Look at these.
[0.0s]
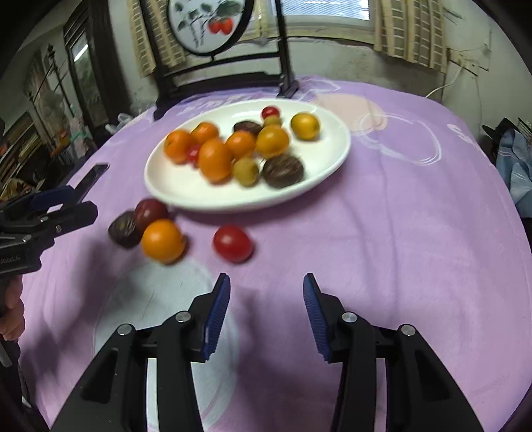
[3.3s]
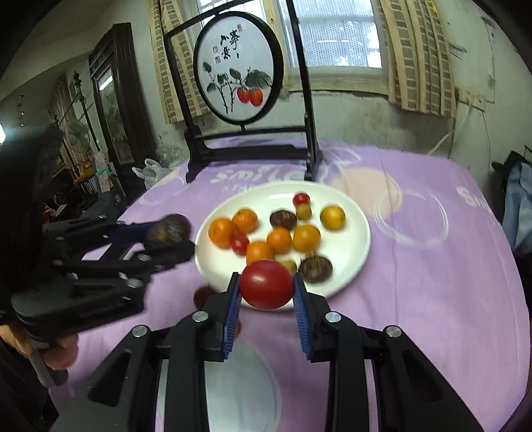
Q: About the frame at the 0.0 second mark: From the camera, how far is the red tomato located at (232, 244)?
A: 15 cm
